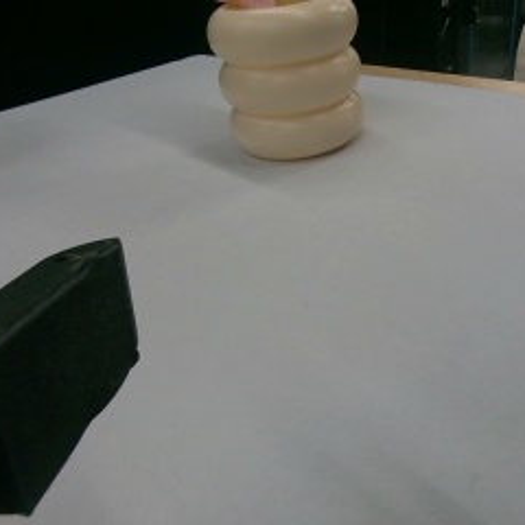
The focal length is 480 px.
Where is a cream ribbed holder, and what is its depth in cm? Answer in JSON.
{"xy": [292, 68], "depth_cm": 30.8}
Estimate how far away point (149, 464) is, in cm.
15.6
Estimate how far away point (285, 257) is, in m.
0.247
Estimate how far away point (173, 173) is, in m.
0.350
